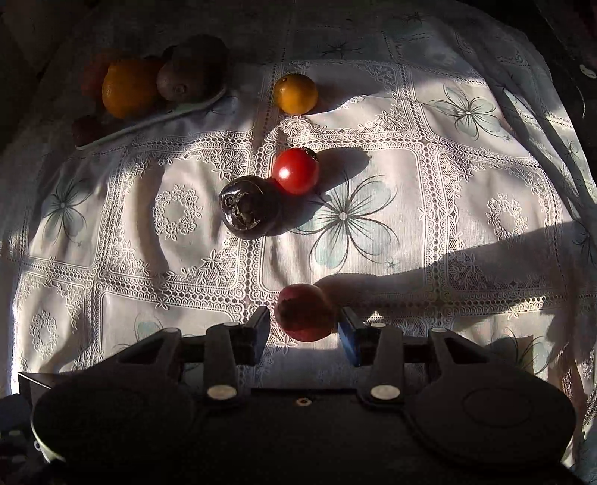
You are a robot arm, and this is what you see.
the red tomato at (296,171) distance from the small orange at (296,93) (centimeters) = 7.8
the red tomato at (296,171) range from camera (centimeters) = 18.1
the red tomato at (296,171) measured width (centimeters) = 3.2
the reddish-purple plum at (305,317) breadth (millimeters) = 34
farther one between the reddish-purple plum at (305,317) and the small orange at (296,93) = small orange
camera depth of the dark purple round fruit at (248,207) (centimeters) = 18.0
